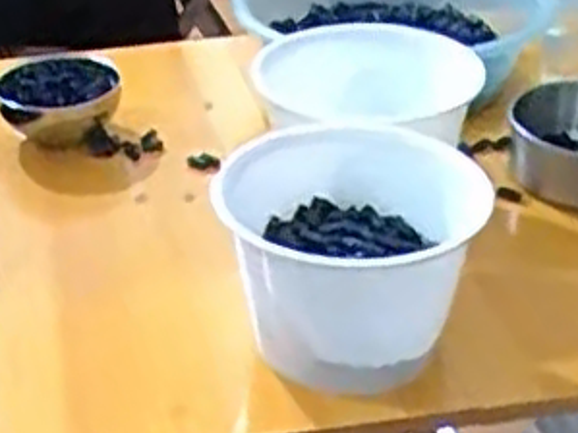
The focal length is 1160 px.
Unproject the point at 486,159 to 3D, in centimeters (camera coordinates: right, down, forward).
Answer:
(17.0, -5.0, 103.3)

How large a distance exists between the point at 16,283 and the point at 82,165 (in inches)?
4.97

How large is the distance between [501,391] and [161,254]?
1.059 ft

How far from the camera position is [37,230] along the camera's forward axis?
3.331 ft

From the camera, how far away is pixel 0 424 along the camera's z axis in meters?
0.921

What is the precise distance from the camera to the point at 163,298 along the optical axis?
93.3 cm

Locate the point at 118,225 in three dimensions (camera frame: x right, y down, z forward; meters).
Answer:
(-0.147, 0.008, 0.997)

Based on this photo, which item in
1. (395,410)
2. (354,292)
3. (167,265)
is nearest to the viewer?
(354,292)

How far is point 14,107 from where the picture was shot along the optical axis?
1043 millimetres

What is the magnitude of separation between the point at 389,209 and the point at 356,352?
0.149 meters

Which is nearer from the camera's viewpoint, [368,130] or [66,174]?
[368,130]

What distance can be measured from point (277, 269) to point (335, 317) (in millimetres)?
47

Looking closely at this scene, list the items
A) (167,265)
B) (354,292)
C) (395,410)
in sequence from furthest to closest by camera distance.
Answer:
(167,265)
(395,410)
(354,292)

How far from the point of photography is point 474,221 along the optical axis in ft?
2.361

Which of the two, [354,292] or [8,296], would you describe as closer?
[354,292]

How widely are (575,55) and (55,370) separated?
0.558 metres

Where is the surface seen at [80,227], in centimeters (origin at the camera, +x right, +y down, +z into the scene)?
(-18.3, 1.0, 100.9)

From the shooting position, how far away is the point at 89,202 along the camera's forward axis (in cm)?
102.4

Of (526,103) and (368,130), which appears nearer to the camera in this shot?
(368,130)

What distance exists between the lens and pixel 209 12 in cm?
205.4

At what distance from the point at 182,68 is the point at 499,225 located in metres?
0.357

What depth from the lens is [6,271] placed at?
3.263ft

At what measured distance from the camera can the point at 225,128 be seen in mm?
1162
